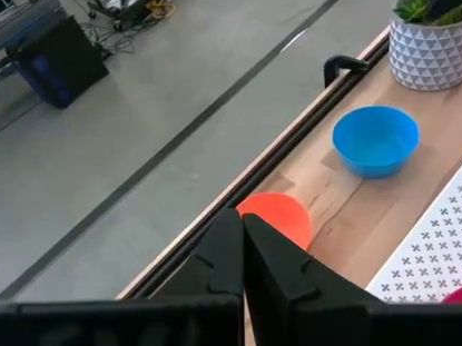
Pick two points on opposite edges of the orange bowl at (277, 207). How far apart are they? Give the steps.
True span: about 9.8 cm
Opposite edges: (250, 196), (310, 230)
Span in pixels = sqrt((310 - 250)^2 + (230 - 196)^2) = 69 px
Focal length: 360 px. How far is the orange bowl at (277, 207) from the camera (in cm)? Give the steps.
Depth = focal length * true span / span in pixels = 360 * 9.8 / 69 = 51.1 cm
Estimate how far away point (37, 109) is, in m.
2.726
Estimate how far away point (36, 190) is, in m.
2.125
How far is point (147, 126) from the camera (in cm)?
218.7
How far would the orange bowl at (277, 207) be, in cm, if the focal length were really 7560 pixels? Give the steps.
Depth = focal length * true span / span in pixels = 7560 * 9.8 / 69 = 1073.7 cm
